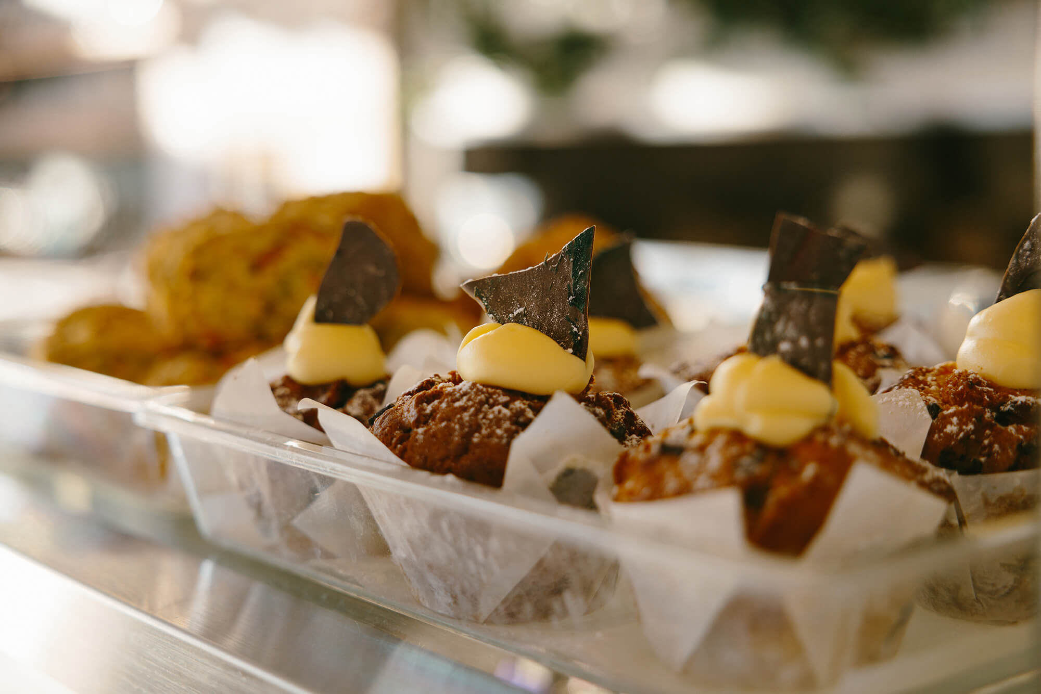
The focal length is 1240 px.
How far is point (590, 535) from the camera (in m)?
0.26
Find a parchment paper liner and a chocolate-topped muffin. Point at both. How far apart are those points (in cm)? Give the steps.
Parchment paper liner: pixel (491, 546), depth: about 30.3 cm
Chocolate-topped muffin: pixel (485, 440), depth: about 33.3 cm
Difference in the image plane: about 2.4 cm
Depth difference = 33.3 - 30.3 = 3.0 cm
Total distance = sqrt(difference in the image plane^2 + depth difference^2) = sqrt(2.4^2 + 3.0^2) = 3.8 cm
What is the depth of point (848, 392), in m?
0.30
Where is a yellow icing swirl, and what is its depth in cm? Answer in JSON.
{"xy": [782, 399], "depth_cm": 28.7}
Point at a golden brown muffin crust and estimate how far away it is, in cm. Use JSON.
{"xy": [761, 475], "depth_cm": 28.3}
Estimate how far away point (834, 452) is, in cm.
28.4
